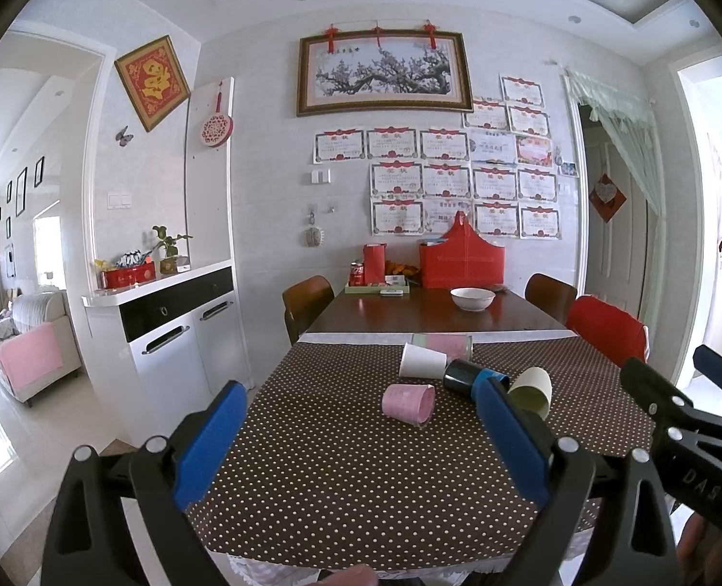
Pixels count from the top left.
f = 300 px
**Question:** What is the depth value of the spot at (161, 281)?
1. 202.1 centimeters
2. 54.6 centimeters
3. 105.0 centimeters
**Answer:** 3

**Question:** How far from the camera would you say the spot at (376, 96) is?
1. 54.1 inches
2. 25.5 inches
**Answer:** 1

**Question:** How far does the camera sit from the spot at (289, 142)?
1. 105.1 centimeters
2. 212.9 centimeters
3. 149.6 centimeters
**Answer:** 3

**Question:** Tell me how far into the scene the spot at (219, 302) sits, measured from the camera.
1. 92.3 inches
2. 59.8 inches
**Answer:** 2

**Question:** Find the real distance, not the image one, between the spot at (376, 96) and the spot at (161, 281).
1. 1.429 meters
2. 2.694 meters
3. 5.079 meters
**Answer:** 1

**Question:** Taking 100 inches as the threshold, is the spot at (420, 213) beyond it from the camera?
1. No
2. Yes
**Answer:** 1

